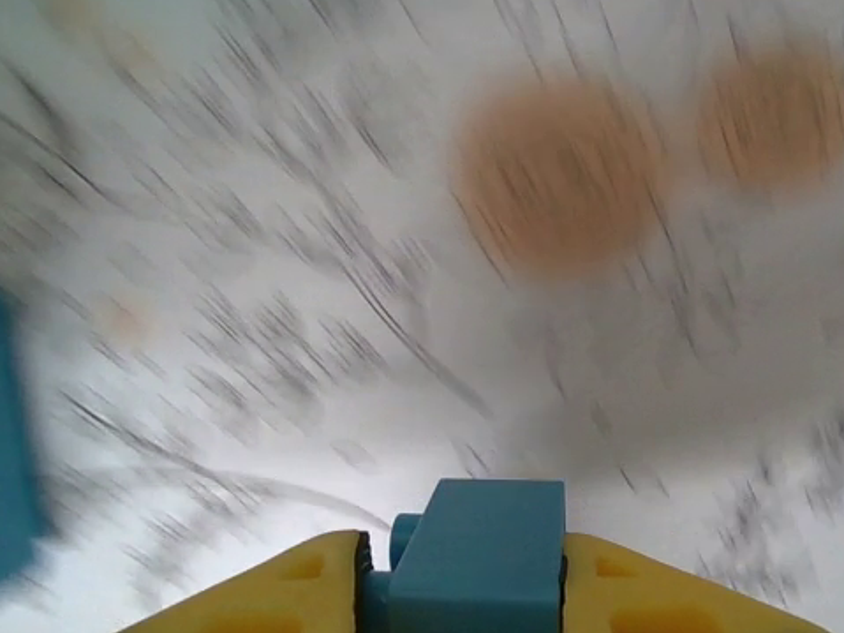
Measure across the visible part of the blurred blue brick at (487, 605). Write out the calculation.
True size ≈ 1.8 cm
Opposite edges: (386, 605), (559, 605)
Apparent size = 559 - 386 = 173 px
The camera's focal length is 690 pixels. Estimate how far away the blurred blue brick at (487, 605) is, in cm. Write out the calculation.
Depth = focal length * true size / apparent size = 690 * 1.8 / 173 = 7.2 cm
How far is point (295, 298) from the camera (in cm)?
14.0
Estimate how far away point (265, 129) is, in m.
0.138
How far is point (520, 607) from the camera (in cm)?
7.0
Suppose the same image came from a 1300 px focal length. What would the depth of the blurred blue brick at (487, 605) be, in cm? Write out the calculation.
Depth = focal length * true size / apparent size = 1300 * 1.8 / 173 = 13.5 cm
